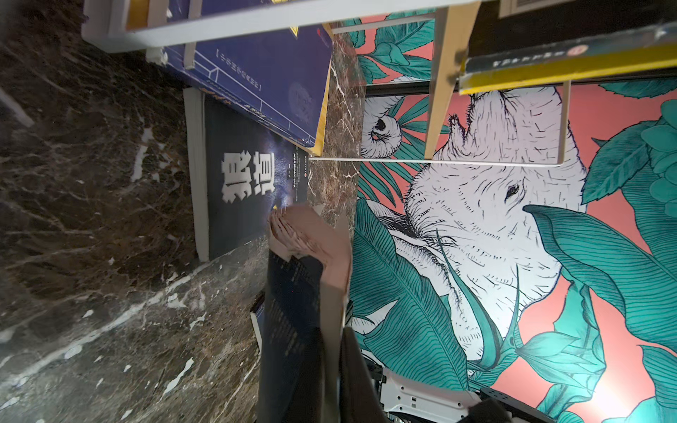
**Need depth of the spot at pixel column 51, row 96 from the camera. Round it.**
About 13 cm.

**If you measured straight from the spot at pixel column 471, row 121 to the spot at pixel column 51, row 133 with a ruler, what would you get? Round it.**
About 92 cm.

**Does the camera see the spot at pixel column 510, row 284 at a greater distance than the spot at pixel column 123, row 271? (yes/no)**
Yes.

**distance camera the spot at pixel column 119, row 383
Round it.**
About 17 cm.

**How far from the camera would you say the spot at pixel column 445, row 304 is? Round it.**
About 78 cm.

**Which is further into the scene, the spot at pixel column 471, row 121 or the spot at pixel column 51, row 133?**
The spot at pixel column 471, row 121.

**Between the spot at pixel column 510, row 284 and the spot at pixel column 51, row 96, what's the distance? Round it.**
About 96 cm.

